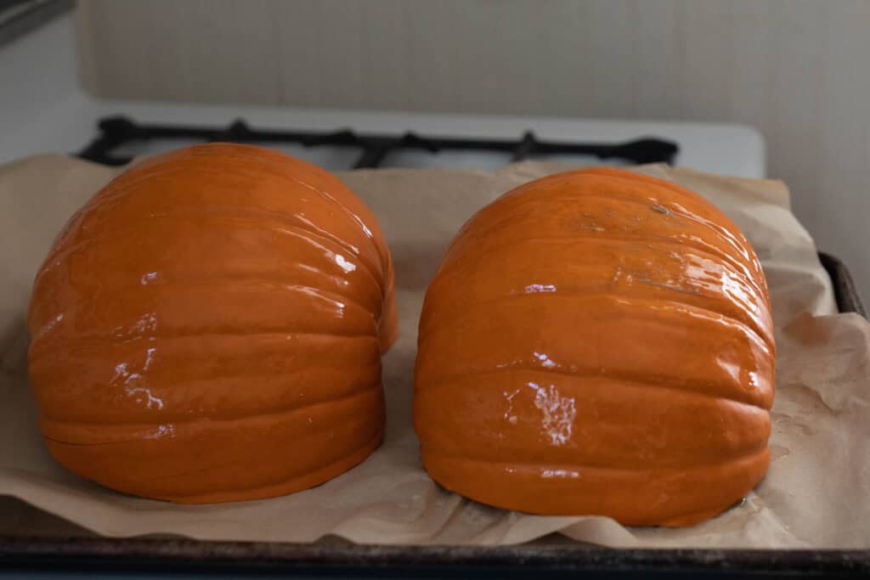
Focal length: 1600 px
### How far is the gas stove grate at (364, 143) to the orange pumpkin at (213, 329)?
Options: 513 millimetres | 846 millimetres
513 millimetres

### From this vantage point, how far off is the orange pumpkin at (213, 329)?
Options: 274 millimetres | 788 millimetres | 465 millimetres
788 millimetres

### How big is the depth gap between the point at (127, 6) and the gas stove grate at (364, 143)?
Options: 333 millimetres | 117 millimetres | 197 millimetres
197 millimetres

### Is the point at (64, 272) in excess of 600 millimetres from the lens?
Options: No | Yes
Yes

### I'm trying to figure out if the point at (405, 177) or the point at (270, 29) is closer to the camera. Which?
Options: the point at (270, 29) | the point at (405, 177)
the point at (405, 177)

